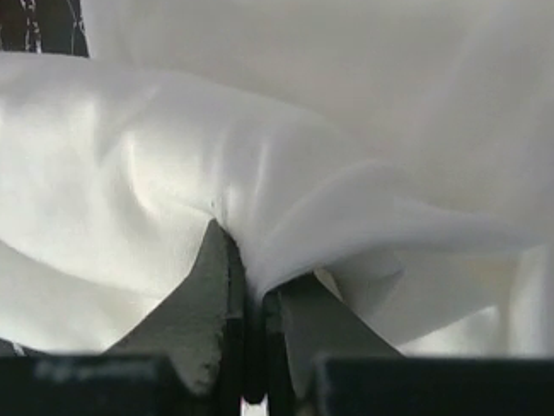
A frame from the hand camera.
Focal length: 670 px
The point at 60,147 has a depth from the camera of 17.1 centimetres.
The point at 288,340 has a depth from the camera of 8.3 centimetres.
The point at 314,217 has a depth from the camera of 12.3 centimetres.
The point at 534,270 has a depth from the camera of 15.9 centimetres.
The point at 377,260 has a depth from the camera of 13.2 centimetres.
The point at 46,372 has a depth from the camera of 3.5 centimetres.
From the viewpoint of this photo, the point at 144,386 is 3.5 centimetres away.
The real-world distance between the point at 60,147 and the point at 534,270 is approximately 12.1 centimetres.
